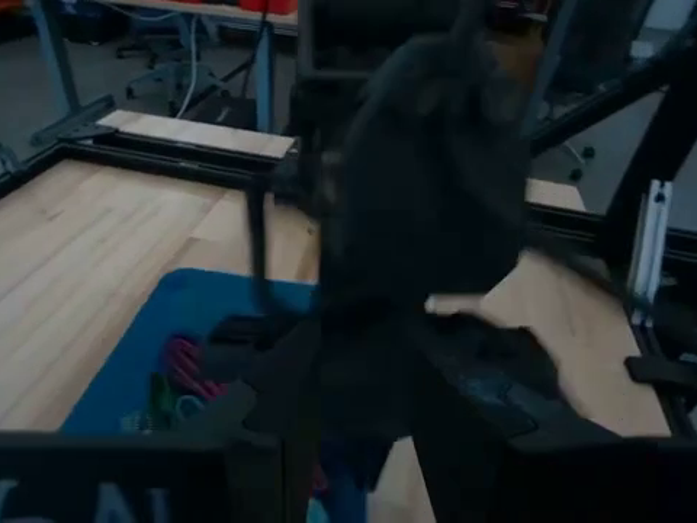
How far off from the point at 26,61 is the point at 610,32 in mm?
3932

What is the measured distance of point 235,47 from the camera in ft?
12.029

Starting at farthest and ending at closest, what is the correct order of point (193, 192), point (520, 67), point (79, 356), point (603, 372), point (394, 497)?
point (520, 67) → point (193, 192) → point (603, 372) → point (79, 356) → point (394, 497)

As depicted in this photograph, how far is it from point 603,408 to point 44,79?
12.876 feet

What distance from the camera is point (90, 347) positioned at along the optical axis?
0.387 metres

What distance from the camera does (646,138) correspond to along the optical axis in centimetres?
49.4

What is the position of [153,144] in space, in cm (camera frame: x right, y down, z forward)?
(-28.1, -16.8, 66.3)

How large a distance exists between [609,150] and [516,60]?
1.395m

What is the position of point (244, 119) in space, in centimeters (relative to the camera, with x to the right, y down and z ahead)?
(-59.6, -80.9, 266.7)

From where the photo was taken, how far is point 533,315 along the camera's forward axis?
0.479 m

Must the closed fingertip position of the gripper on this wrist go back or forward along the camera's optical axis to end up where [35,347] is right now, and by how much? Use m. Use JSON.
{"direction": "forward", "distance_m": 0.271}

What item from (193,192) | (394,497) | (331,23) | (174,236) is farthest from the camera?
(193,192)

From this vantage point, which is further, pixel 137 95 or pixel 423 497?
pixel 137 95

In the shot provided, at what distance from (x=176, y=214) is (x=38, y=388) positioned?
10.29 inches

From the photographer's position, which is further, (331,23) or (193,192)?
(193,192)

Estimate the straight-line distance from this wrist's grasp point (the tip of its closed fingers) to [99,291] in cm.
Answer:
41.4

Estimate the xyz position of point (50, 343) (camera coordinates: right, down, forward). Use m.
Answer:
(-0.254, 0.070, 0.385)

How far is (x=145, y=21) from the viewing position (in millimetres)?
2911

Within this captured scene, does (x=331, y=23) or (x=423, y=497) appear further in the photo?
(x=423, y=497)

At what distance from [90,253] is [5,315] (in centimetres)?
10.5

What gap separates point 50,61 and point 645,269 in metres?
2.963

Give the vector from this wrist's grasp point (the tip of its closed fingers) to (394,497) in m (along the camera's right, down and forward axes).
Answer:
(0.026, 0.140, 0.208)

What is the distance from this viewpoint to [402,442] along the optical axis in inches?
13.85

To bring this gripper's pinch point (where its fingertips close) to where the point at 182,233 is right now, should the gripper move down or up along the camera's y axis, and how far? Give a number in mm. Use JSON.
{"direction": "up", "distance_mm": 52}

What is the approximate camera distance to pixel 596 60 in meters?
2.405

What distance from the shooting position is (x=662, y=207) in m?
0.501

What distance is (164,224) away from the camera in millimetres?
538
